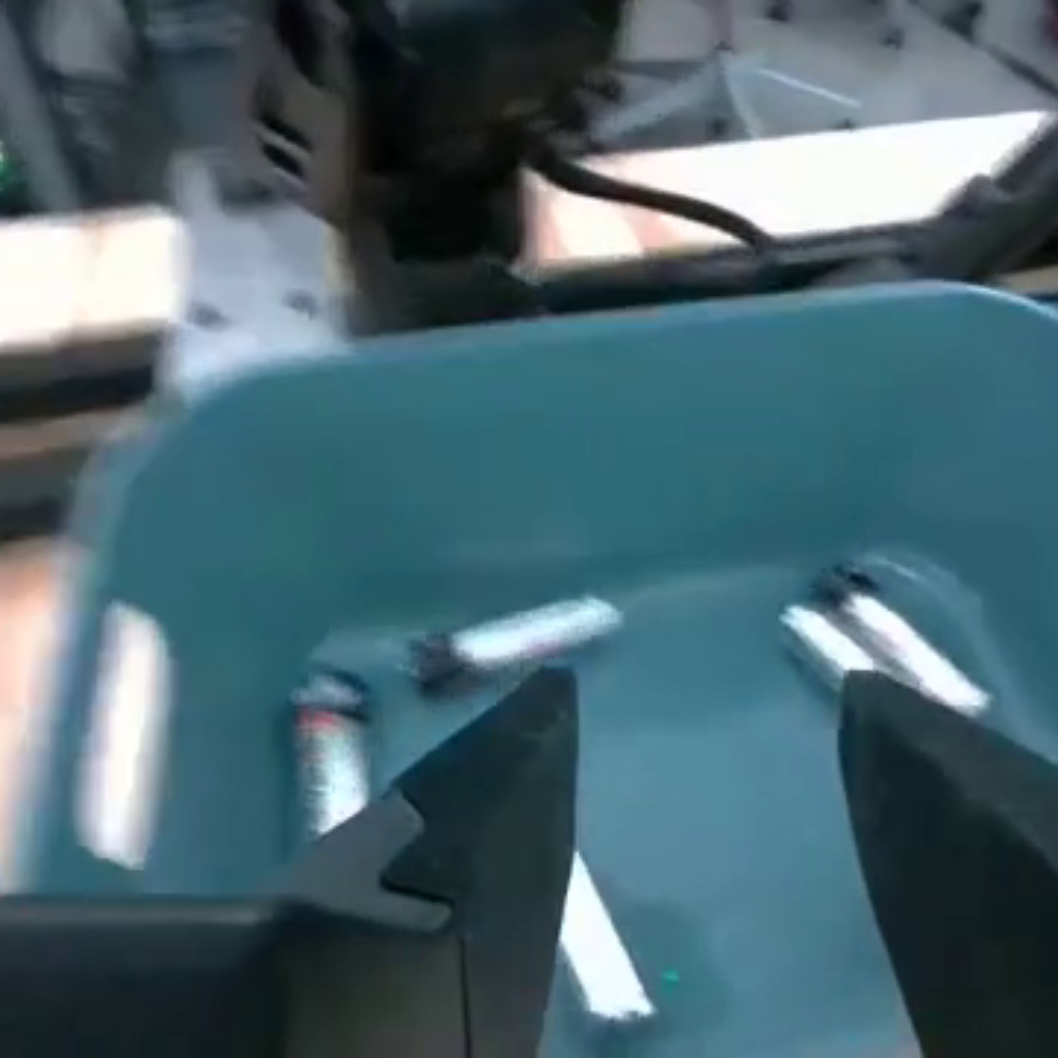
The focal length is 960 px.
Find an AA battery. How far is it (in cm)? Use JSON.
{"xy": [539, 633], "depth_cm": 22.9}
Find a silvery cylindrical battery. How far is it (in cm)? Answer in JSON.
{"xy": [330, 700], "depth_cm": 21.4}
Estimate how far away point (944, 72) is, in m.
2.396
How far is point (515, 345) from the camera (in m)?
0.196
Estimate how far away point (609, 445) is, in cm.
21.7
